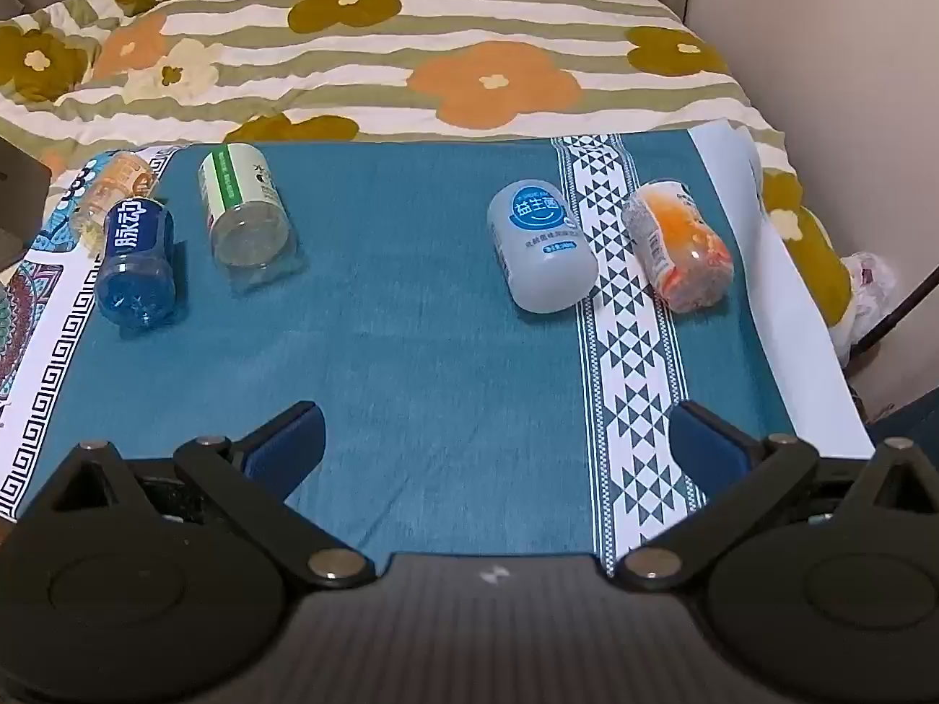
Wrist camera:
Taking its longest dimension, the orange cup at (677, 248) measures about 99 millimetres.
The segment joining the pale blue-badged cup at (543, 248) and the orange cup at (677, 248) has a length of 92 millimetres.
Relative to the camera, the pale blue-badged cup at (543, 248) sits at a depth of 332 millimetres.
